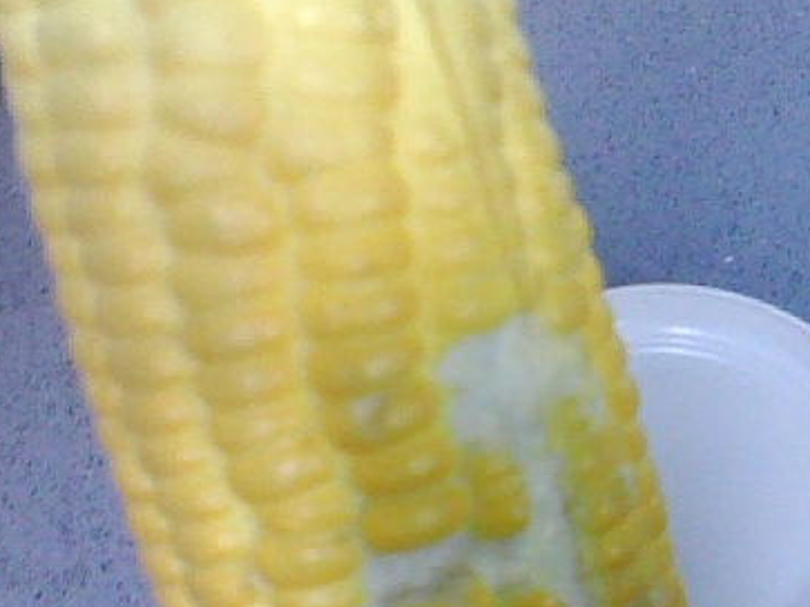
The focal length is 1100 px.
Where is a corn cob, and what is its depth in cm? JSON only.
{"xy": [362, 396], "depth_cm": 8.3}
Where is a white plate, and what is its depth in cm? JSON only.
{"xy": [784, 456], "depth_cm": 47.0}
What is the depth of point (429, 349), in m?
0.084
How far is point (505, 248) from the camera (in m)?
0.086
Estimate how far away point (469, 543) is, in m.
0.088
